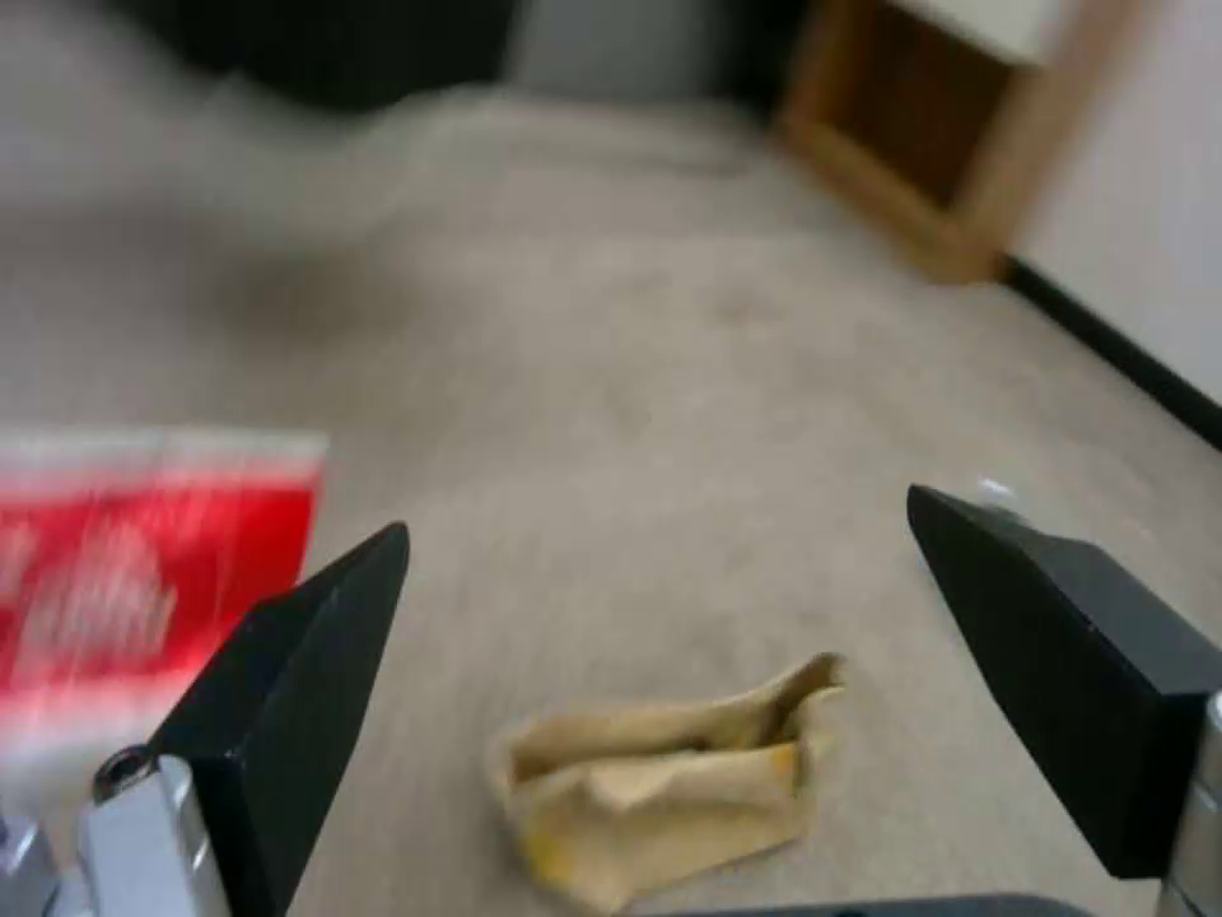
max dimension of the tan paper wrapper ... 16.0 cm.
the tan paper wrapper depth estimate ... 28.9 cm.
